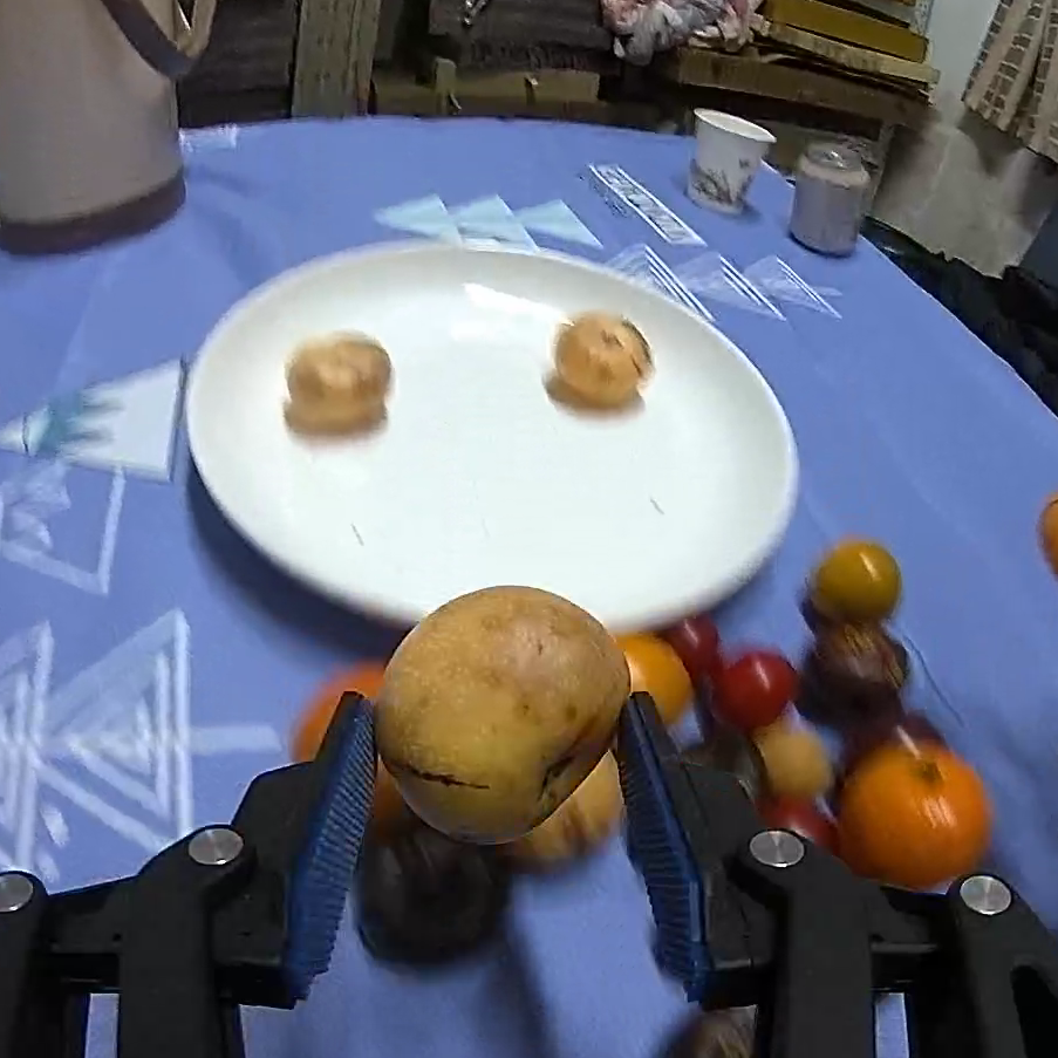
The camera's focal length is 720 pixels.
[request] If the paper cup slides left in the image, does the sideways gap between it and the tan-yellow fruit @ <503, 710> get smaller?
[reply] yes
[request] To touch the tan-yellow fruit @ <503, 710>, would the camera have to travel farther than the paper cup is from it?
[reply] no
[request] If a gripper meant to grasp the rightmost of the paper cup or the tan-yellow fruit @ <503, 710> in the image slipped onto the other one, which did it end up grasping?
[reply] the tan-yellow fruit
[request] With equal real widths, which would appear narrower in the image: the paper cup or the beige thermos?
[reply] the paper cup
